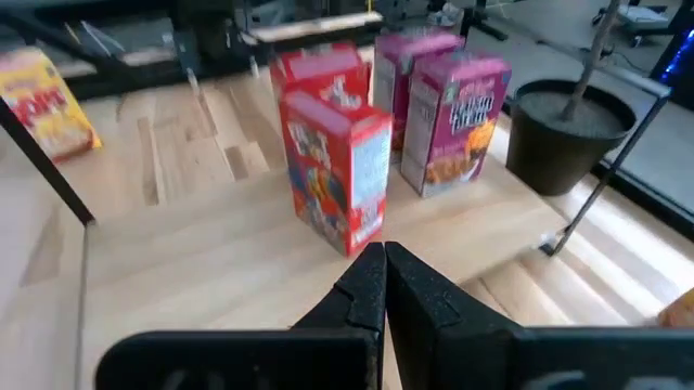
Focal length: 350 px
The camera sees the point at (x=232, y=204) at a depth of 13 inches.
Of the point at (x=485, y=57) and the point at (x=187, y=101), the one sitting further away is the point at (x=187, y=101).
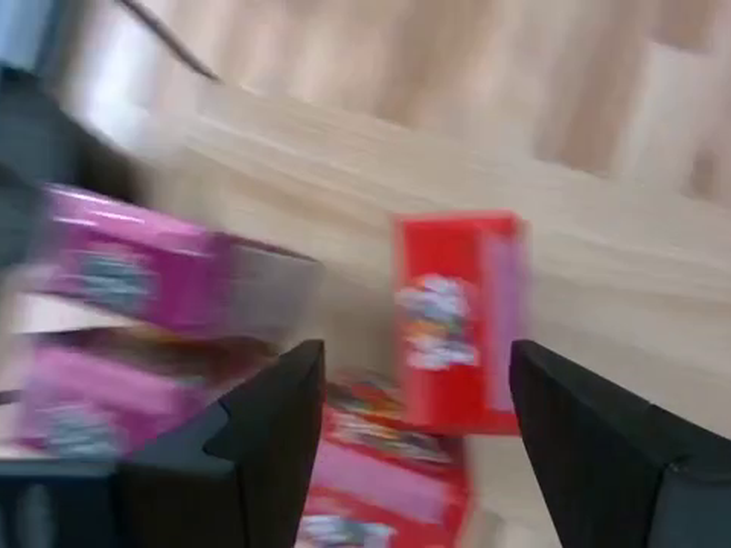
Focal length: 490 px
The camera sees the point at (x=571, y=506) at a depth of 3 inches.
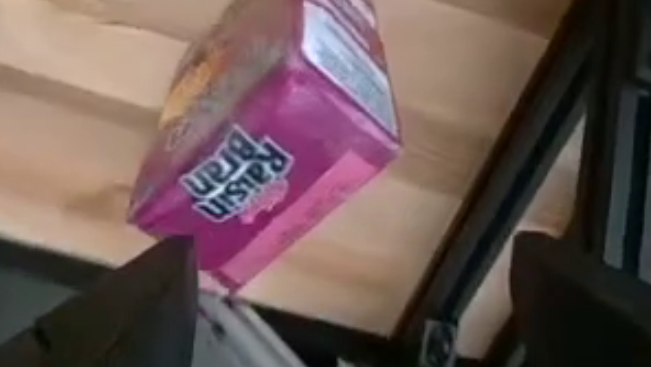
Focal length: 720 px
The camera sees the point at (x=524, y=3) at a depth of 12 inches.
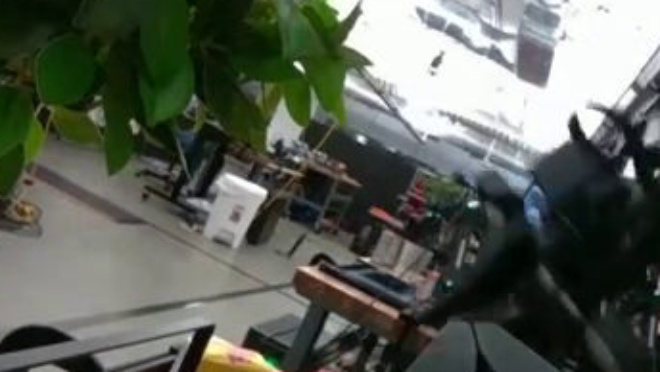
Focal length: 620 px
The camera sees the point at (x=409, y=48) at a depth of 201 inches.
